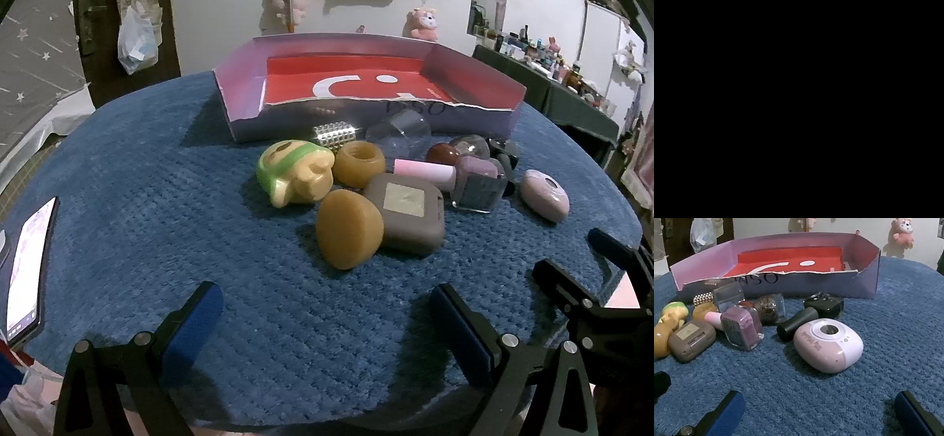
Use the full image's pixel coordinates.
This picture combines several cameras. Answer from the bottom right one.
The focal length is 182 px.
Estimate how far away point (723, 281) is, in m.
0.21
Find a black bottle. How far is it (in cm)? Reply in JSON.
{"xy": [809, 316], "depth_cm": 17.3}
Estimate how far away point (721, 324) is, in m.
0.16
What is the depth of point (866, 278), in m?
0.21
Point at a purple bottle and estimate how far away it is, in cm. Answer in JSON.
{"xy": [741, 327], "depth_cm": 14.0}
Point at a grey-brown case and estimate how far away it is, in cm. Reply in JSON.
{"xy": [691, 337], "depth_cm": 14.1}
